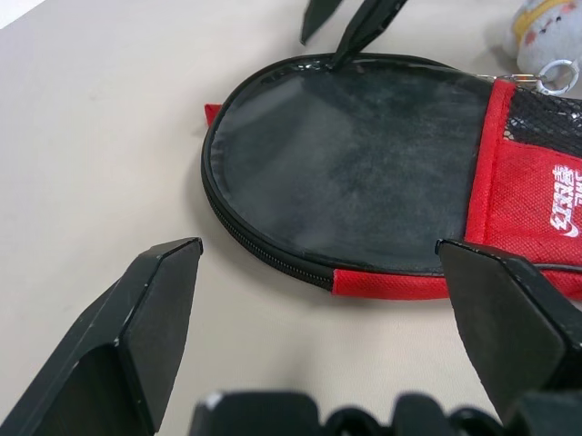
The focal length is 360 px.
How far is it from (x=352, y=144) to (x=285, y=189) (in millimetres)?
49

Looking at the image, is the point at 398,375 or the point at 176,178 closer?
the point at 398,375

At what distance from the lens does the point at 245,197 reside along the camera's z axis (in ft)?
0.62

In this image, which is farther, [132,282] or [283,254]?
[283,254]

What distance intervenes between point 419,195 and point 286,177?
0.07m

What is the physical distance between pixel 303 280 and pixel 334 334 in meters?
0.03

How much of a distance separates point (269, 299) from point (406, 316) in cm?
6.3

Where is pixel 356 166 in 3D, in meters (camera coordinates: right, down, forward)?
(0.035, -0.029, 0.194)

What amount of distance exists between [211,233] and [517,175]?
0.17 metres

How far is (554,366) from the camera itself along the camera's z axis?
0.06m

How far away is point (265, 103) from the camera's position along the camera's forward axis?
0.22 m

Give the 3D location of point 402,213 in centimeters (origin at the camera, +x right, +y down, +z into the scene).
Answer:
(5.3, -0.3, 17.3)

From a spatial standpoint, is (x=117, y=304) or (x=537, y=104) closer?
(x=117, y=304)

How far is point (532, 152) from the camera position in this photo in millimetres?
195

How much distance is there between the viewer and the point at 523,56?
0.808ft

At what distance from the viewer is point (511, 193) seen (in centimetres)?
18.2

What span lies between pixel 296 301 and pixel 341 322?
23 mm

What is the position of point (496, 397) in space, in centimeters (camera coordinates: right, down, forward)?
(4.3, 3.7, 7.4)

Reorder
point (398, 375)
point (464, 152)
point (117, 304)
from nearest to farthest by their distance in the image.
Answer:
point (117, 304)
point (398, 375)
point (464, 152)

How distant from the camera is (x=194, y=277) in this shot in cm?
9.5

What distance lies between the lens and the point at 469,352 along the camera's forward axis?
0.09 metres

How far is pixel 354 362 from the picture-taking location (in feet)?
0.49

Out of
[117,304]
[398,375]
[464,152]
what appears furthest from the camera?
[464,152]
